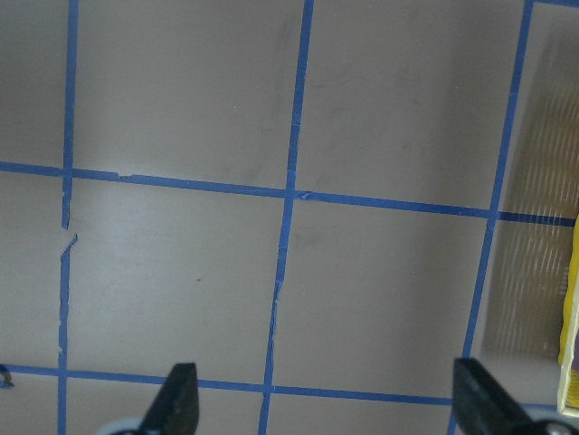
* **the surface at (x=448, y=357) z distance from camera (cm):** 51.6
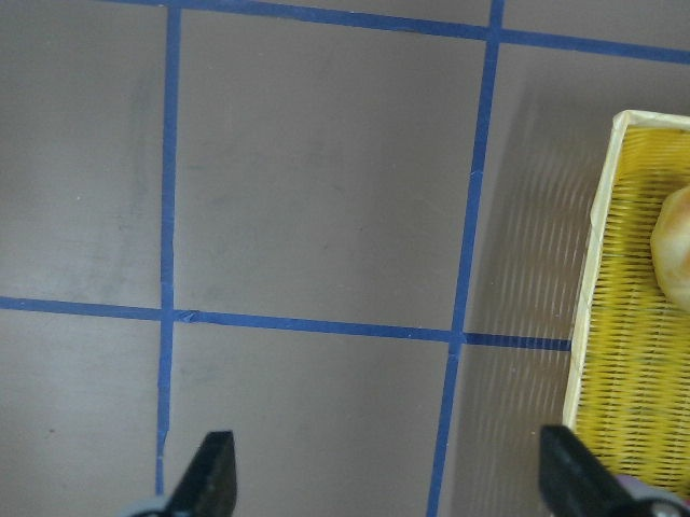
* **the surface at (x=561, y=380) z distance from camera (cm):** 42.9
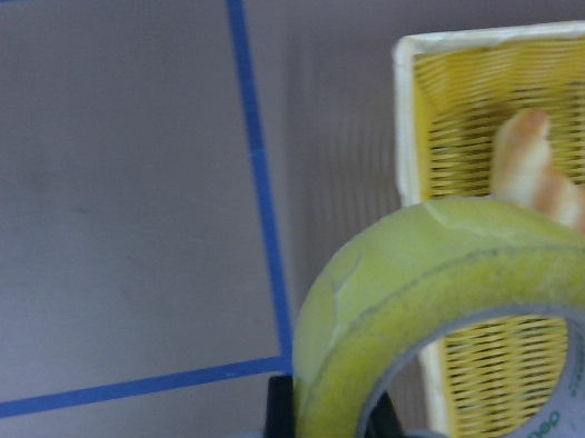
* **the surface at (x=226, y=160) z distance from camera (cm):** 31.2
